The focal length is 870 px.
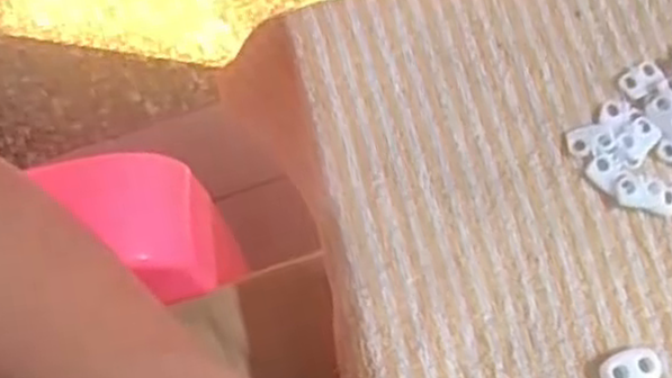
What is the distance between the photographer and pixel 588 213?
34.0cm

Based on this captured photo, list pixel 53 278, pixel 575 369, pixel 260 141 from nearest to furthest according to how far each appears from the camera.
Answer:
pixel 53 278
pixel 575 369
pixel 260 141

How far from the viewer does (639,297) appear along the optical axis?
330mm

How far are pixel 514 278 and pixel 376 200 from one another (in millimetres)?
61

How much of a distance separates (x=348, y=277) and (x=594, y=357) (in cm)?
9.7

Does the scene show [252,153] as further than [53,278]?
Yes

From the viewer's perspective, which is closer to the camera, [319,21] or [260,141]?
[319,21]

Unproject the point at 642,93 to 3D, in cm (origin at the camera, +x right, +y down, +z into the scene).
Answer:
(12.6, -3.9, 35.5)

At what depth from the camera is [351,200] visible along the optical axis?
0.341 m

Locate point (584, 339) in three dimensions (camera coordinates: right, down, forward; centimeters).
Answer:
(9.4, 5.7, 32.5)

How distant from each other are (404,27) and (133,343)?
179mm

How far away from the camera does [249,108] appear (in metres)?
0.882

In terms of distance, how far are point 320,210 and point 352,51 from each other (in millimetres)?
70

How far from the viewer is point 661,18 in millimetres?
368

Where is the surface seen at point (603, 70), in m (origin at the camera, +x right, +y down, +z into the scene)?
(0.112, -0.050, 0.362)

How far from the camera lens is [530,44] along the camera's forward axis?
36.6 cm

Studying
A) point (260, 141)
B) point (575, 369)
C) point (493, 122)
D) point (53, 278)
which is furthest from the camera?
point (260, 141)

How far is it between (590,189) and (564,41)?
0.223ft

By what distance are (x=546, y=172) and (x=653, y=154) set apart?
43 millimetres

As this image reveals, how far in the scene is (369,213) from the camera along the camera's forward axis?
341 mm

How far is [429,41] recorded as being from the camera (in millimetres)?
366

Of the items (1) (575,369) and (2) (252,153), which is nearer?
(1) (575,369)

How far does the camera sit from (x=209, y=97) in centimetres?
90.7
